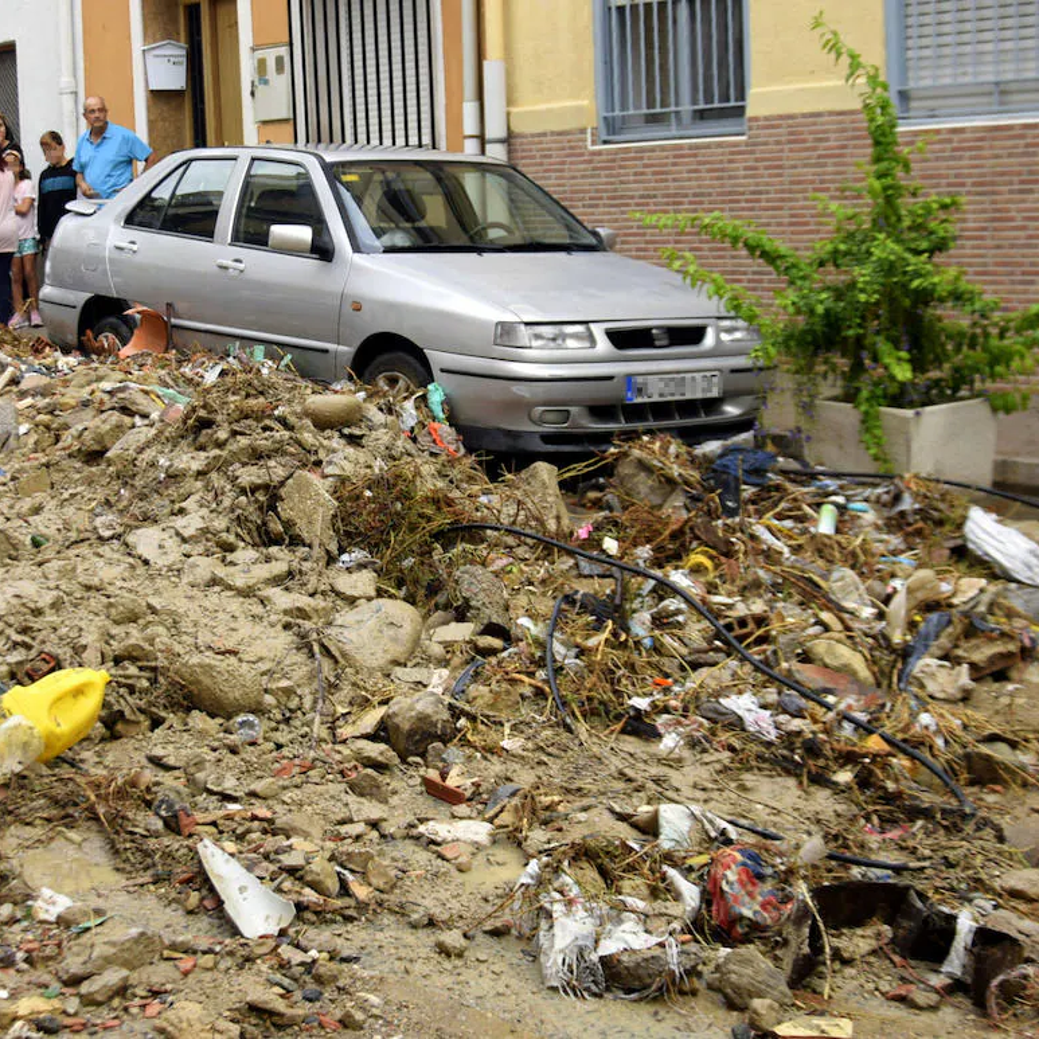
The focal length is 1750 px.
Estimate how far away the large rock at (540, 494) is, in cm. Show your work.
Opposite edges: (536, 461), (560, 537)
True size ≈ 33.6 cm
Size in the image = √((560 − 536)² + (537 − 461)²) = 80 px
Distance from the camera = focal length × true size / size in the image = 1750 × 33.6 / 80 = 735.0 cm
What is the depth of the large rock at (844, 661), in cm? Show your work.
Opposite edges: (804, 648), (874, 676)
True size ≈ 26.2 cm
Size in the image = √((874 − 804)² + (676 − 648)²) = 75 px
Distance from the camera = focal length × true size / size in the image = 1750 × 26.2 / 75 = 611.3 cm
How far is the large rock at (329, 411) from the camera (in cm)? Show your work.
Opposite edges: (302, 411), (363, 411)
True size ≈ 27.2 cm
Size in the image = 363 − 302 = 61 px
Distance from the camera = focal length × true size / size in the image = 1750 × 27.2 / 61 = 780.3 cm
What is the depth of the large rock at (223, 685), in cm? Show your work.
Opposite edges: (173, 674), (264, 689)
True size ≈ 29.4 cm
Size in the image = √((264 − 173)² + (689 − 674)²) = 92 px
Distance from the camera = focal length × true size / size in the image = 1750 × 29.4 / 92 = 559.2 cm
